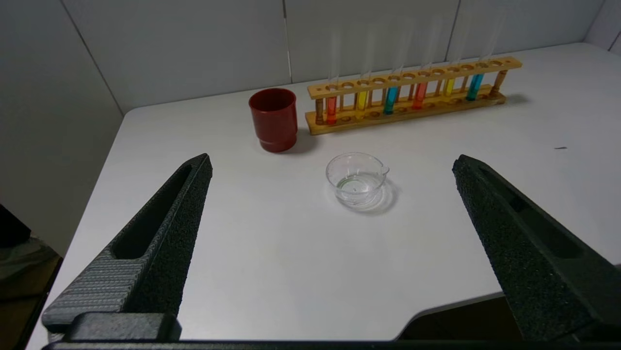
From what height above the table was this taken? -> It's 360 mm up.
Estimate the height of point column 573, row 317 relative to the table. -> It's 289 mm up.
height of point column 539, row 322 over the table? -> Its height is 277 mm.
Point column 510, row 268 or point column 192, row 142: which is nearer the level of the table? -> Point column 192, row 142 is lower.
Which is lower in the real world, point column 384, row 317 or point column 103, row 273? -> It's point column 384, row 317.
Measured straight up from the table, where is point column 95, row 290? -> It's 298 mm up.
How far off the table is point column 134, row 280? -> Its height is 297 mm.
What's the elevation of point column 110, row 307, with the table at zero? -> Its height is 298 mm.
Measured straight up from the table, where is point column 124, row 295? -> It's 298 mm up.
